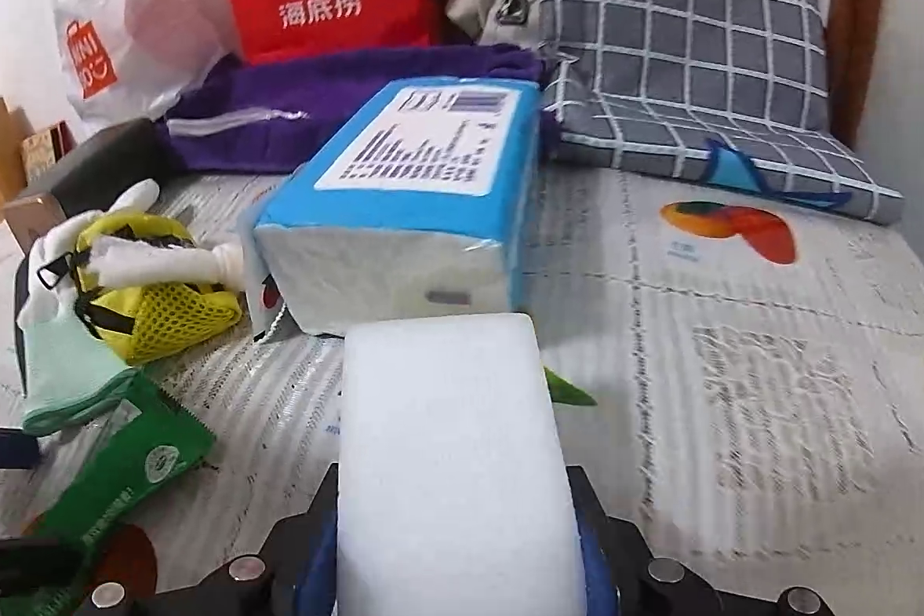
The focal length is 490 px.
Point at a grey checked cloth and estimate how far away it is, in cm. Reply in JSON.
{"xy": [680, 16], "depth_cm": 29.8}
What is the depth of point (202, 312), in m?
0.185
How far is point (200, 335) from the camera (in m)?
0.187
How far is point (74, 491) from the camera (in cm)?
12.7
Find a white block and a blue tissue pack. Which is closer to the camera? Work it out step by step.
White block: pixel (457, 530), depth ≈ 9.0 cm
Blue tissue pack: pixel (401, 221), depth ≈ 14.7 cm
Comparison: 9.0 < 14.7
Answer: white block
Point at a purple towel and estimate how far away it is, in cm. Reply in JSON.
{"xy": [271, 114], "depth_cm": 28.8}
